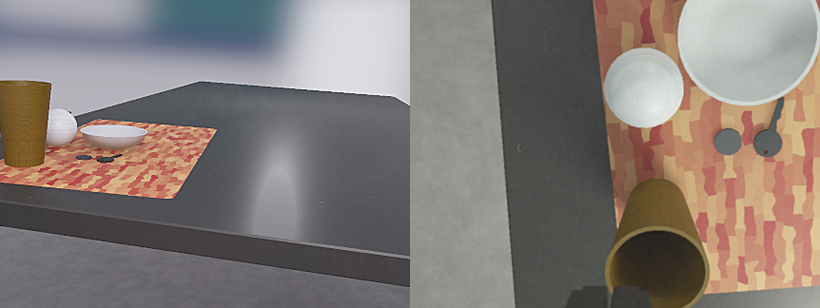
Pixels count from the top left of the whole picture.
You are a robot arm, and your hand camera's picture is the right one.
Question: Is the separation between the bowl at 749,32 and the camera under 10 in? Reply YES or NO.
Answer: NO.

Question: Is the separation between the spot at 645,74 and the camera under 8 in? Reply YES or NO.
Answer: NO.

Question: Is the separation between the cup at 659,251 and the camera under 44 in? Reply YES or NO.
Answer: YES.

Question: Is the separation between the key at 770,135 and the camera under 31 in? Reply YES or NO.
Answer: YES.

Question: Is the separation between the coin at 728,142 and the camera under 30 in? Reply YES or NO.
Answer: YES.

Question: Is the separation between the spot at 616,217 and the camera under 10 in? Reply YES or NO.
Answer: NO.

